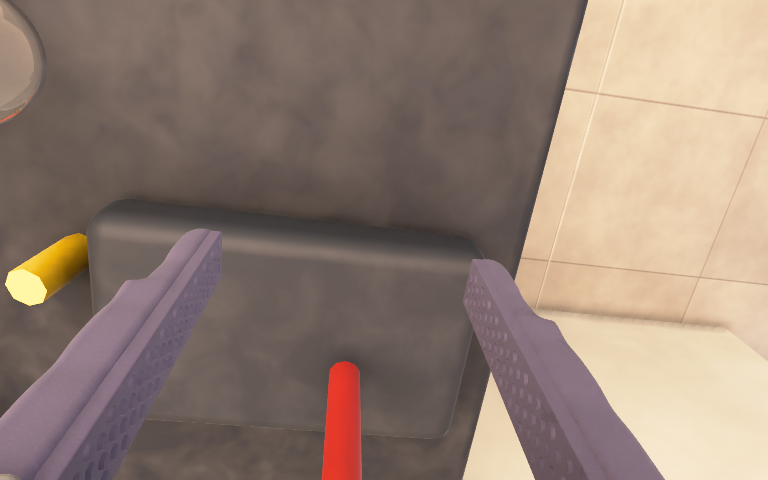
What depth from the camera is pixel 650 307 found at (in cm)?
146.6

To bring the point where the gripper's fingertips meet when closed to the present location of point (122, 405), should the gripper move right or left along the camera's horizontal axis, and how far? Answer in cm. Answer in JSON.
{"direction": "left", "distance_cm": 3.5}

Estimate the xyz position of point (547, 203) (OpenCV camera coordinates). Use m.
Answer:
(0.429, -0.096, 1.327)

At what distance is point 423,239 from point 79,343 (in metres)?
0.26

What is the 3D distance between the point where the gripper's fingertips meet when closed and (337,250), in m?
0.15

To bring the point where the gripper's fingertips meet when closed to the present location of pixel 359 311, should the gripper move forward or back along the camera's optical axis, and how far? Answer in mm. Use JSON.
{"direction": "forward", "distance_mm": 169}

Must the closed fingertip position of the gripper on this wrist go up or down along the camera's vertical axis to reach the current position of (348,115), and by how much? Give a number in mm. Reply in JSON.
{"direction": "up", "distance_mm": 92}

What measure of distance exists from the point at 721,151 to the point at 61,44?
4.780 feet

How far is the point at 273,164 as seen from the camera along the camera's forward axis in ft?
1.14

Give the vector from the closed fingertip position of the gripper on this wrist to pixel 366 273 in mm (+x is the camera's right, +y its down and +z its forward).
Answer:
(1, 12, 158)

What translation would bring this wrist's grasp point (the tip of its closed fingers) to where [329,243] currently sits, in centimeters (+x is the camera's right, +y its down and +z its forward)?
(-2.3, -0.7, 15.5)

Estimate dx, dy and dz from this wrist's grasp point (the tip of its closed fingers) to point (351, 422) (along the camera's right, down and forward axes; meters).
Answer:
(-0.005, 0.089, 0.105)

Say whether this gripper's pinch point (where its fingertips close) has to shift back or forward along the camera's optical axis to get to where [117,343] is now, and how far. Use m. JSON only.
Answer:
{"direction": "back", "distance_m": 0.068}

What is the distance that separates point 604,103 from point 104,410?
1342mm

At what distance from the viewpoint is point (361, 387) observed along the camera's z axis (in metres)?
0.36

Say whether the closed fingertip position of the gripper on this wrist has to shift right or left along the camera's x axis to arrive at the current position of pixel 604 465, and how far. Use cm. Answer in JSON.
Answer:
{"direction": "right", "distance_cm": 5.0}

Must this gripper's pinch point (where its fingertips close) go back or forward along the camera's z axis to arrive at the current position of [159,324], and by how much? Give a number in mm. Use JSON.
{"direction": "back", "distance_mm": 59}

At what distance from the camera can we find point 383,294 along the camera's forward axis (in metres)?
0.33

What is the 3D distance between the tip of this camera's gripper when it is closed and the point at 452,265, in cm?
17.1

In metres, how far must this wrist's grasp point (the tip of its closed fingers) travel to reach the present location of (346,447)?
0.13
